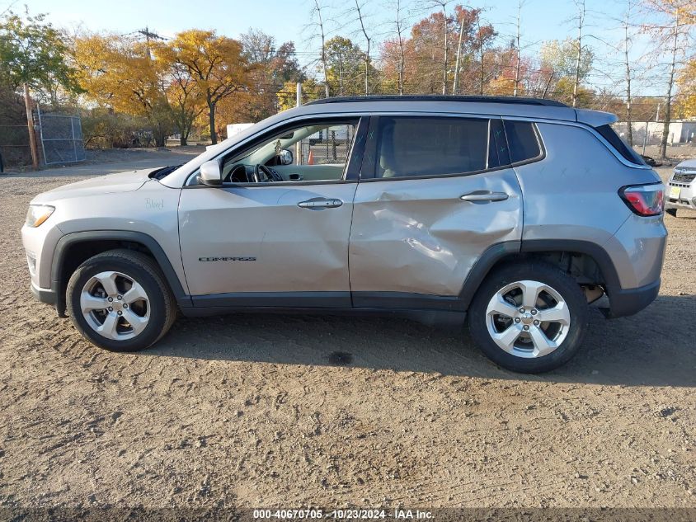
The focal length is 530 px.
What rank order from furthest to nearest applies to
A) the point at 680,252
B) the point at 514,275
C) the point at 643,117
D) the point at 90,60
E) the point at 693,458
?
the point at 90,60 → the point at 643,117 → the point at 680,252 → the point at 514,275 → the point at 693,458

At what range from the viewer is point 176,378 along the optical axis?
368cm

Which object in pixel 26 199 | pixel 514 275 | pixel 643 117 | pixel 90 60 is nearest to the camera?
pixel 514 275

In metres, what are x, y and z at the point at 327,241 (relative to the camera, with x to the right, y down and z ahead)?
(-0.14, -0.14, 3.69)

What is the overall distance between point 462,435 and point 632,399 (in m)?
1.26

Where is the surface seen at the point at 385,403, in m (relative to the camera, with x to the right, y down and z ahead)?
(0.24, 0.91, 3.37)

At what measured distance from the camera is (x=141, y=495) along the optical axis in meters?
2.54

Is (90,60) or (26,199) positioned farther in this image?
(90,60)

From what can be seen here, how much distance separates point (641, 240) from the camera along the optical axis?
3517mm

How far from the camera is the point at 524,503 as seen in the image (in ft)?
8.20

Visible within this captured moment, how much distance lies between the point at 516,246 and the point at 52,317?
4034 millimetres

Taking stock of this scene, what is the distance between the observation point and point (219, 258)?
3.81 meters

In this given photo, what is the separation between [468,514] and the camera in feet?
8.00

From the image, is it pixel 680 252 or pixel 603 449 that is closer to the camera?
pixel 603 449

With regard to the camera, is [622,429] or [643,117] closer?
[622,429]

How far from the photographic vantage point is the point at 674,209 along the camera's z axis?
9529mm

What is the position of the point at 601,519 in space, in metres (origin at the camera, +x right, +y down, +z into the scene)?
(1.15, 1.17, 2.39)

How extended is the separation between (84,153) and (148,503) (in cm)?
2821

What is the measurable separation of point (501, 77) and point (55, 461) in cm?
1799

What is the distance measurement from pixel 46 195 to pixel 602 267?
4.16 m

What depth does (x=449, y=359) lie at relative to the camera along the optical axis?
4005 millimetres

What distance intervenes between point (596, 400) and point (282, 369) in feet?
6.96

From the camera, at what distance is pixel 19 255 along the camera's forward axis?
7.11 meters
